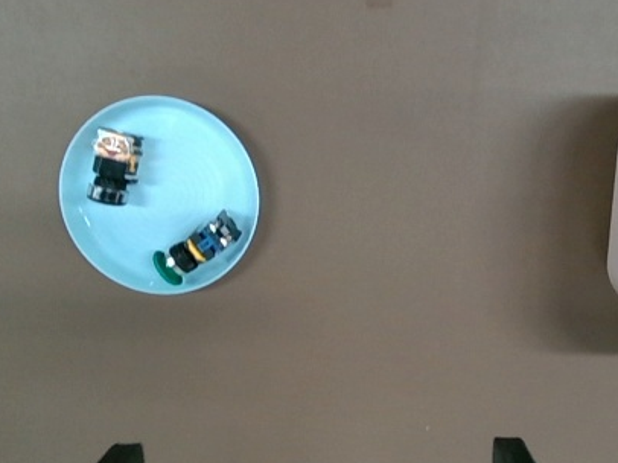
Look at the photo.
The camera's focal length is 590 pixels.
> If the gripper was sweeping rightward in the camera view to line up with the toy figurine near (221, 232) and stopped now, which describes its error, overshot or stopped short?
overshot
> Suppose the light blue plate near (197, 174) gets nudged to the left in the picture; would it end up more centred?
no
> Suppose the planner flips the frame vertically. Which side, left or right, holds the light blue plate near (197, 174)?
left
